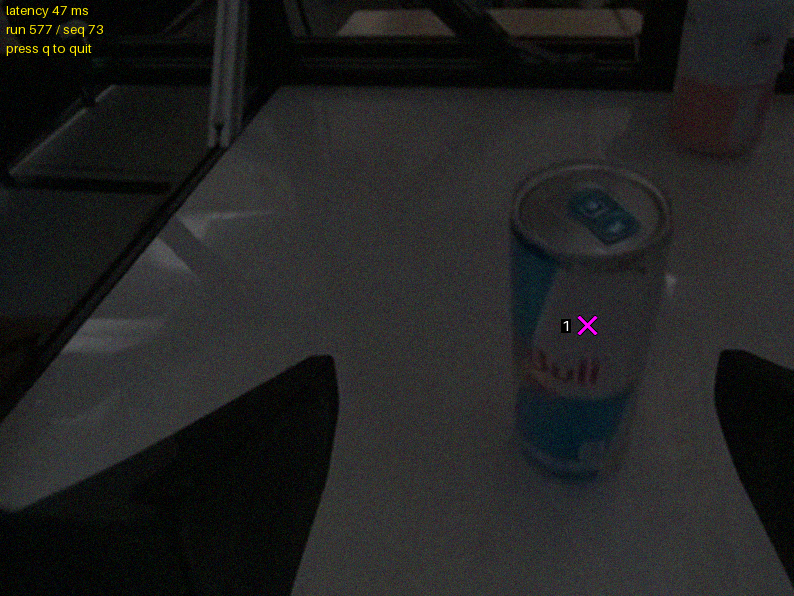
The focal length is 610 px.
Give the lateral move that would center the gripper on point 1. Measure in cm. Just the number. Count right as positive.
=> +2.7
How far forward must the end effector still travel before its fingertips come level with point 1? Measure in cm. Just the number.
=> 8.7
